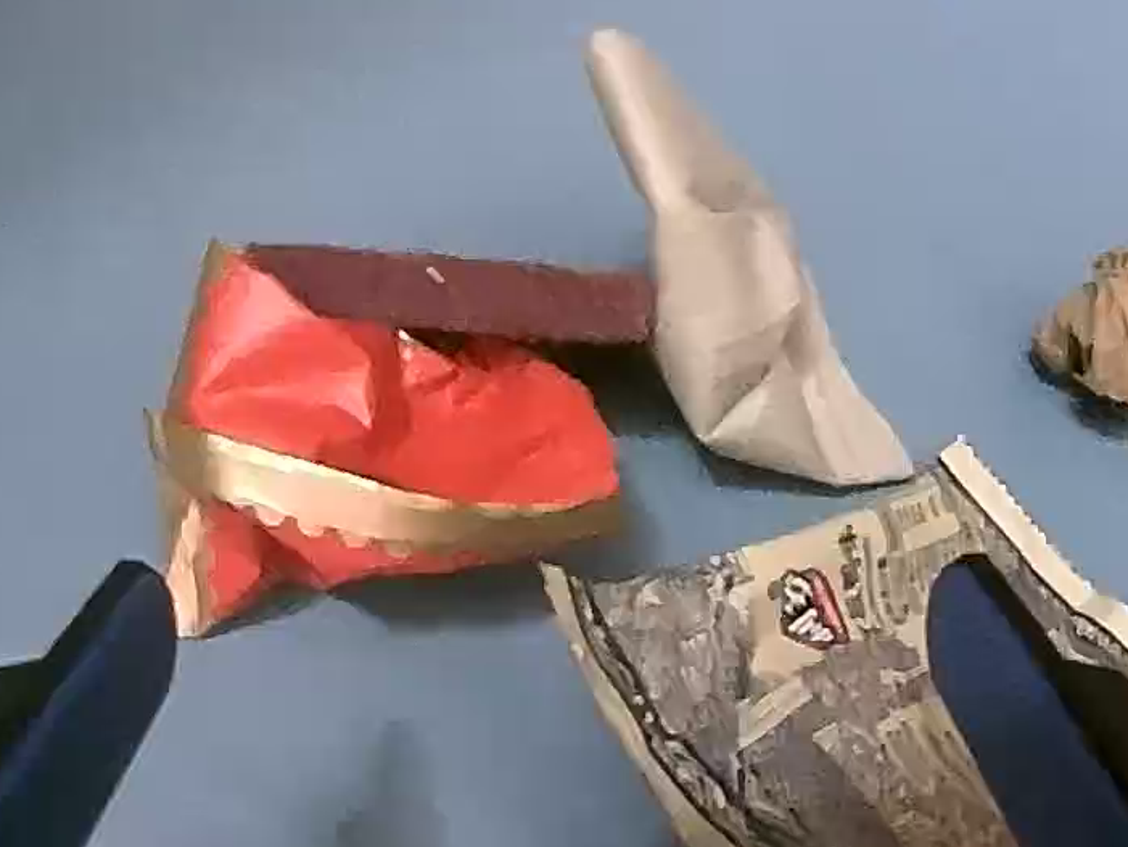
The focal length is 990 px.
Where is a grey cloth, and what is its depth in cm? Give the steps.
Location: (737, 289)
Edges: (589, 35), (820, 483)
Apparent size = sqrt((820 - 589)^2 + (483 - 35)^2) = 504 px
True size ≈ 10.7 cm
Depth = focal length * true size / apparent size = 990 * 10.7 / 504 = 21.0 cm
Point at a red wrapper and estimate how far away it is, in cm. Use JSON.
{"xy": [383, 433], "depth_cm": 17.8}
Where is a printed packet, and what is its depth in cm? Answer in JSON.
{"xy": [802, 707], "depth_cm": 14.0}
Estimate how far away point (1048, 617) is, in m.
0.18
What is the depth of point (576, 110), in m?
0.31
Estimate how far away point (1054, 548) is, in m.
0.20
